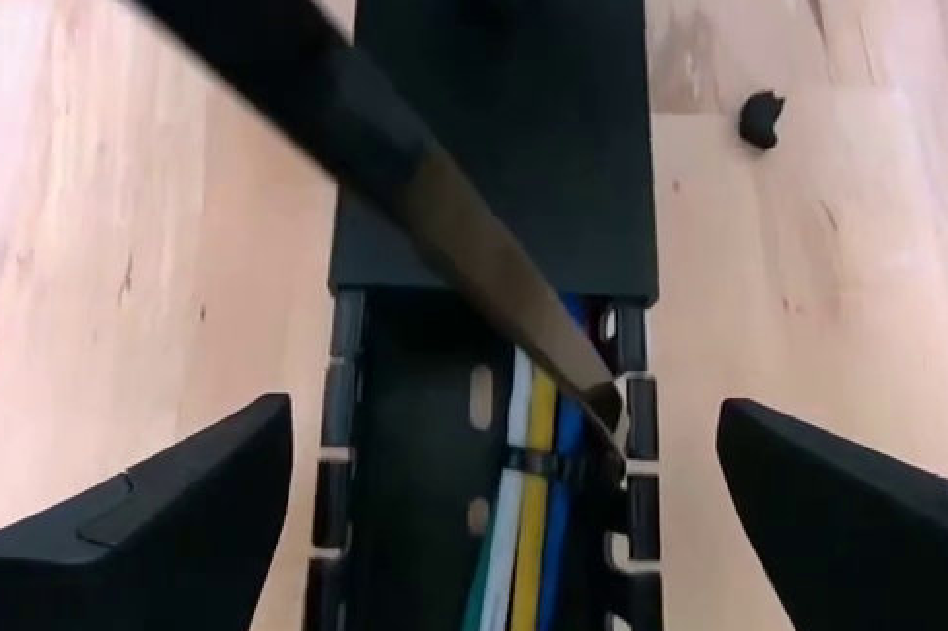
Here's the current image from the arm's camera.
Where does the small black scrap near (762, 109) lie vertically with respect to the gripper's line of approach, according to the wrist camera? 0.052 m up.
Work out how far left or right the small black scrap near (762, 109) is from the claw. 0.064 m to the right.
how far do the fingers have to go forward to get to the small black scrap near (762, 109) 0.066 m.
